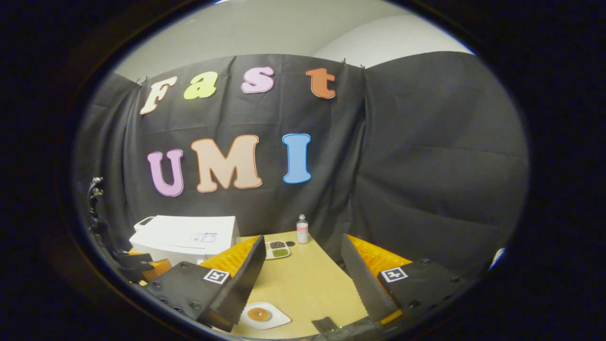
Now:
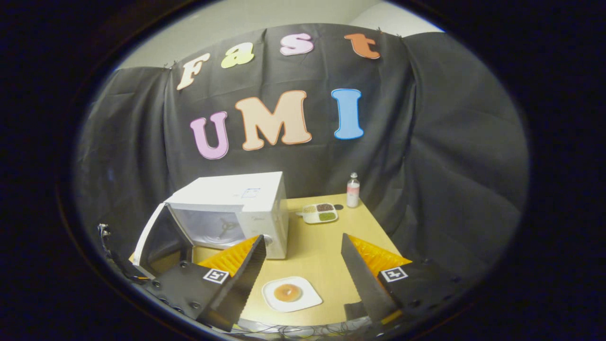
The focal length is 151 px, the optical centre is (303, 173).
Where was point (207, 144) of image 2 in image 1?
[163, 180]
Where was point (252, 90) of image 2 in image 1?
[208, 130]
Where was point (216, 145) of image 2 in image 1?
[171, 182]
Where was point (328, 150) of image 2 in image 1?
[277, 194]
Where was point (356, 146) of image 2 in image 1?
[304, 188]
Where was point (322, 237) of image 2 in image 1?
[278, 270]
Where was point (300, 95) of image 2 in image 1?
[253, 140]
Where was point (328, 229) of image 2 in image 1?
[282, 264]
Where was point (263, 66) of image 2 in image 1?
[222, 103]
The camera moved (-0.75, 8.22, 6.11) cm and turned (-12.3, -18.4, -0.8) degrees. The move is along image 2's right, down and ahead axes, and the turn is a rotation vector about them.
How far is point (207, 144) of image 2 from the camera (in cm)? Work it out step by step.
Match in image 1: (163, 180)
Lens distortion: too large to triangulate
Estimated depth: about 73.1 cm
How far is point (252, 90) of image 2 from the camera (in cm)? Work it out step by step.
Match in image 1: (208, 130)
Lens distortion: too large to triangulate
Estimated depth: about 65.3 cm
